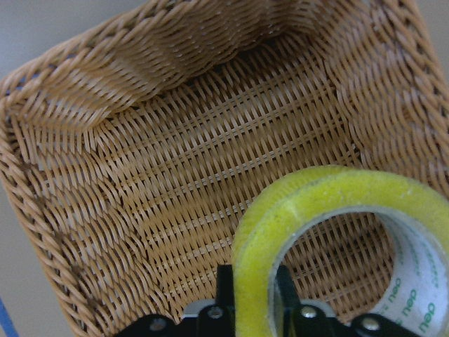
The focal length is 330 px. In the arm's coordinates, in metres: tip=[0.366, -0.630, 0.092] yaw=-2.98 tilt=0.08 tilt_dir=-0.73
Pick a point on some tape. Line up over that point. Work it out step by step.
Tape: pixel (303, 199)
Where the gripper would land: (251, 286)
Gap right in the image ≈ 0.020 m
Gap up in the image ≈ 0.047 m
Image right, in the arm's axes = (cos(yaw), sin(yaw)) = (cos(-2.98), sin(-2.98)) = (-0.987, -0.161)
Image up, in the arm's axes = (-sin(yaw), cos(yaw)) = (0.161, -0.987)
Move = gap right * image right + gap up * image up = 0.020 * (-0.987, -0.161) + 0.047 * (0.161, -0.987) = (-0.012, -0.050) m
New position = tip + move = (0.366, -0.630) + (-0.012, -0.050) = (0.354, -0.680) m
Distance to move = sqrt((-0.012)^2 + (-0.050)^2) = 0.051 m
Lined up to begin with (within 0.02 m)? 0.051 >= 0.02, so no
